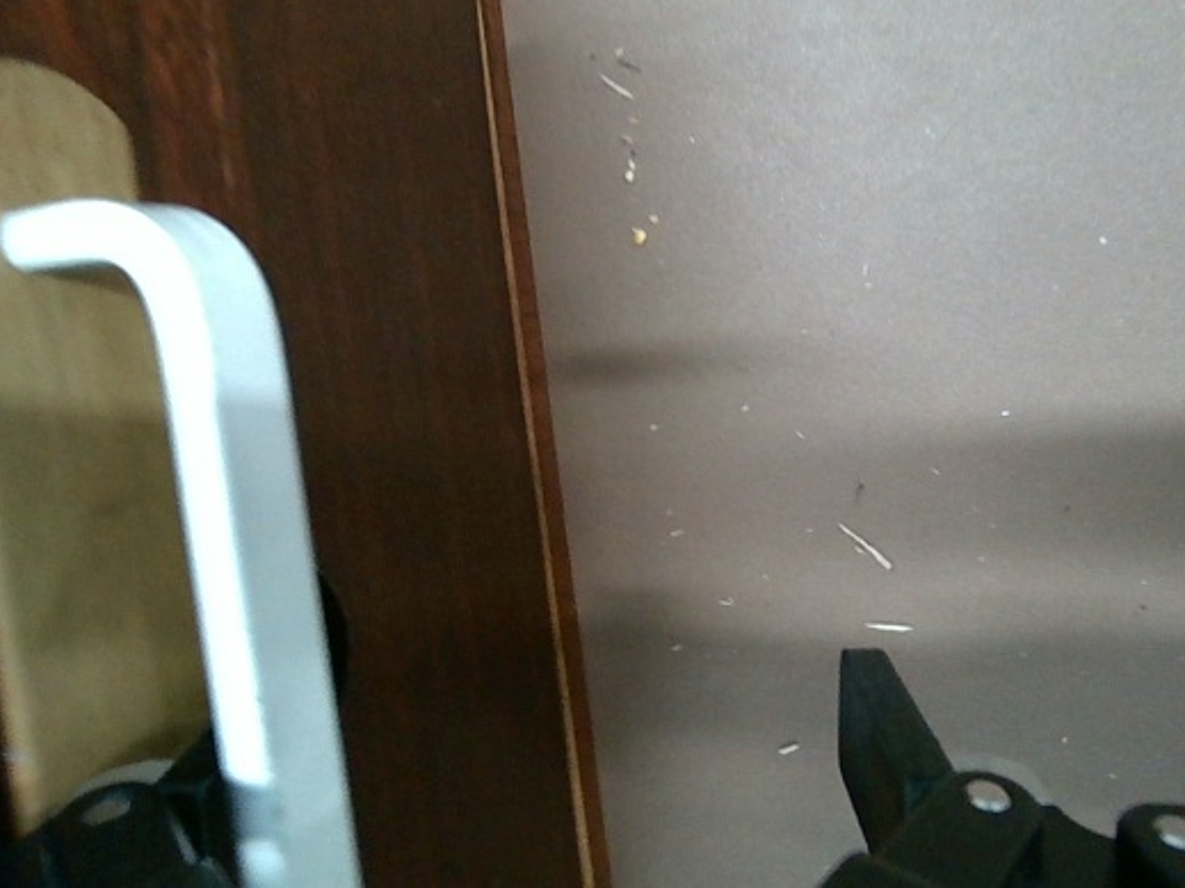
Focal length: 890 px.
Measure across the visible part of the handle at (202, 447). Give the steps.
True size: about 9.2 cm
Edge pixels: (108, 201), (353, 838)
Size in pixels = sqrt((353 - 108)^2 + (838 - 201)^2) = 682 px
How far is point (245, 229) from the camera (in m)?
0.164
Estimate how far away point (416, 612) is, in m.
0.203
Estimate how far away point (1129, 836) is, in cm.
9.7
